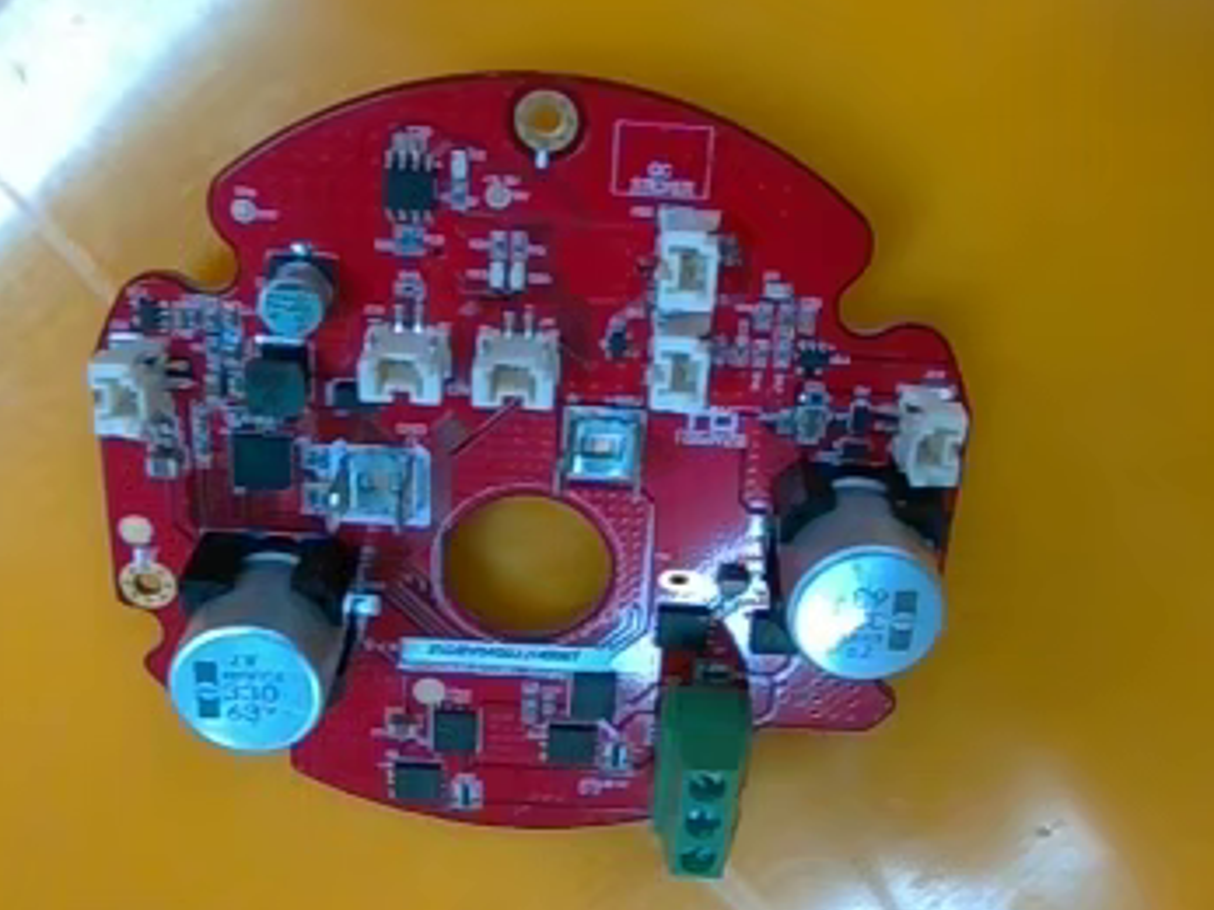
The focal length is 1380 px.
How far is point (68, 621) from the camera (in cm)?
16.1
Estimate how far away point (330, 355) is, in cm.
14.0
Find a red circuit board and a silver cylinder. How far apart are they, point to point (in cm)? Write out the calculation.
Red circuit board: pixel (446, 215), depth ~ 13.5 cm
Silver cylinder: pixel (260, 666), depth ~ 13.6 cm
Offset across the image ~ 4.8 cm
Depth offset = 13.6 - 13.5 = 0.1 cm
Distance = sqrt(offset across the image**2 + depth offset**2) = sqrt(4.8**2 + 0.1**2) = 4.8 cm
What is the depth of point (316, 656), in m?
0.138
